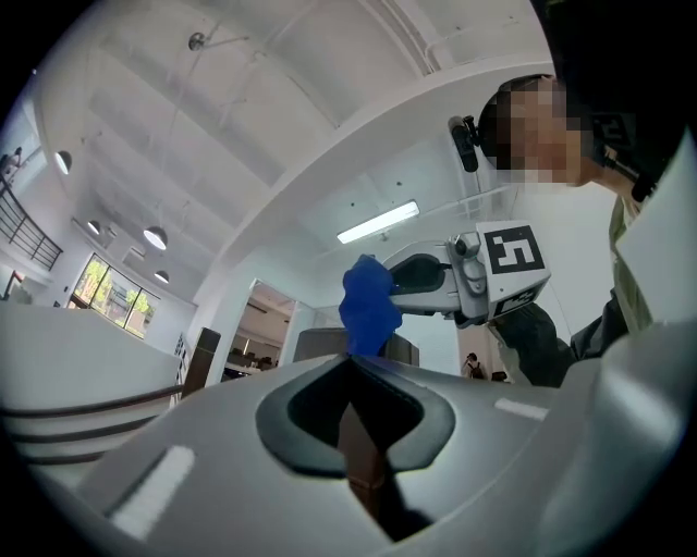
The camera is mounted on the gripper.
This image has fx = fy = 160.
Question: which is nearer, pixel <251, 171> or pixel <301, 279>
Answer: pixel <251, 171>

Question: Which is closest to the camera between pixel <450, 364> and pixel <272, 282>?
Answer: pixel <450, 364>

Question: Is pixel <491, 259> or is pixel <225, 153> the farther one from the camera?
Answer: pixel <225, 153>

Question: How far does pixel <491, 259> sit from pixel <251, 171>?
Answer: 2.73 meters

